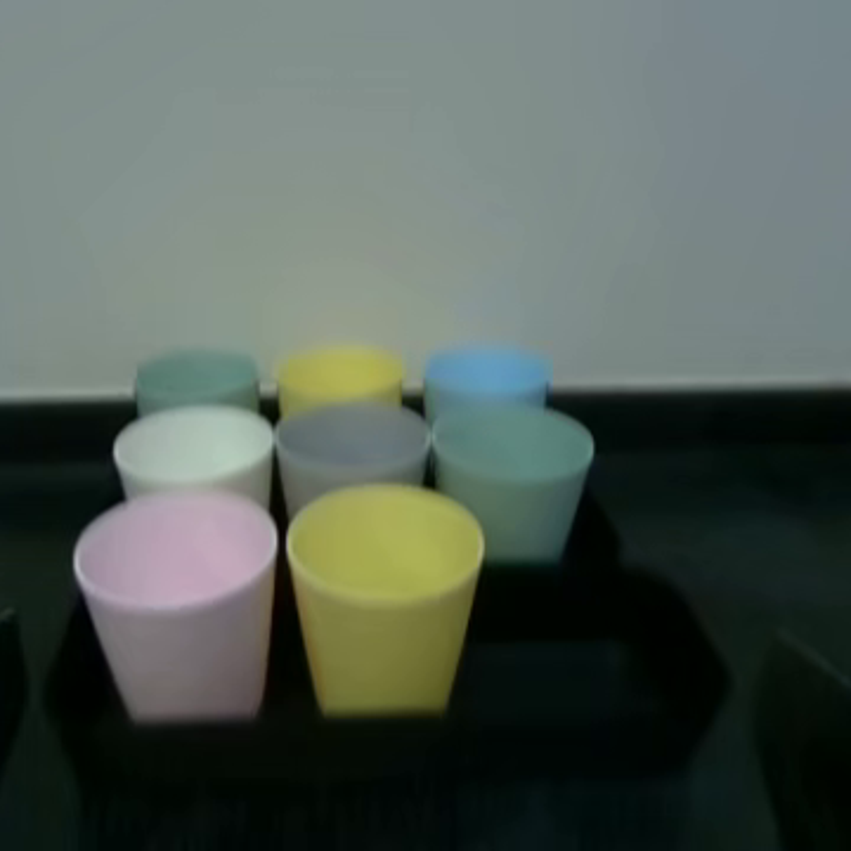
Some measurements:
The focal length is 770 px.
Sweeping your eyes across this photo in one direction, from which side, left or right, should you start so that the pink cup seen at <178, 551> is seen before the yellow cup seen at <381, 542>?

left

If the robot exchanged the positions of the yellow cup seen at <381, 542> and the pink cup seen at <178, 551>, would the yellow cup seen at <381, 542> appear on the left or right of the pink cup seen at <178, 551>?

left

